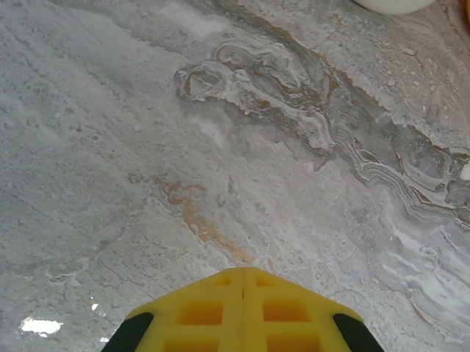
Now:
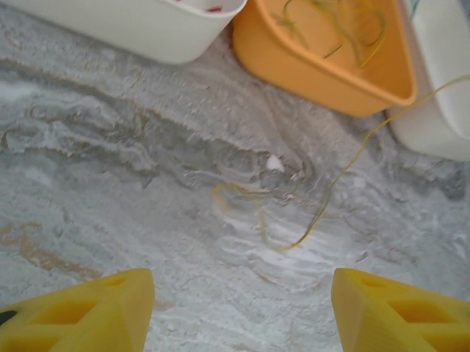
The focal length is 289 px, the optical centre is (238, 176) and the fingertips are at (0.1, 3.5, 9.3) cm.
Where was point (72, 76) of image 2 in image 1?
[266, 14]
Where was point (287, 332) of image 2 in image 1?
out of view
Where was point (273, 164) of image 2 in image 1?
[468, 174]
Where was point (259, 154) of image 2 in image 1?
[455, 156]
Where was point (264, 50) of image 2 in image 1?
out of view
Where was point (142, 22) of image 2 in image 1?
out of view
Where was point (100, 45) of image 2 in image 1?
out of view
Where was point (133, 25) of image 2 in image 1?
out of view
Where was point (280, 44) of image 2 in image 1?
out of view
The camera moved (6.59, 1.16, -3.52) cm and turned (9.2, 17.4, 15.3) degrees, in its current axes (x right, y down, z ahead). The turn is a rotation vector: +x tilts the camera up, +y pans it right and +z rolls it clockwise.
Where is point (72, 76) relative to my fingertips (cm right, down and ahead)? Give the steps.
In image 1: (266, 14)
Lens distortion: small
Without the rotation = (266, 14) rotated by (-9.2, -17.4, -15.3) degrees = (143, 75)
Shift in x = 143 - 72 = 71 px
Pixels from centre = 143 - 238 = -95 px
Depth = (focal length * move right - pixels from centre * move ahead) / shift = (289 * 6.59 - (-95) * (-3.52)) / 71 = (1904.51 - 334.4) / 71 = 1570.11 / 71 = 22.1 cm
Right of the camera ≈ -12.9 cm
Down from the camera ≈ -7.7 cm
From the fingertips = (right, down, depth) - fingertips = (-12.9, -7.7, 22.1) - (0.1, 3.5, 9.3) = (-13.0, -11.2, 12.8) cm
Between the fingers? no
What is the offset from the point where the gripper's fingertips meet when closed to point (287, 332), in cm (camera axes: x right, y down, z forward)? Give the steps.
In image 1: out of view, so can't triangulate
Depth by eye ≈ 24.6 cm
Right of the camera = (x - centre x) * depth / focal length = (287 - 238) * 24.6 / 289 = 4.2 cm
Down from the camera = (y - centre y) * depth / focal length = (332 - 176) * 24.6 / 289 = 13.3 cm
From the fingertips = (right, down, depth) - fingertips = (4.2, 13.3, 24.6) - (0.1, 3.5, 9.3) = (4.1, 9.8, 15.3) cm
Between the fingers? no
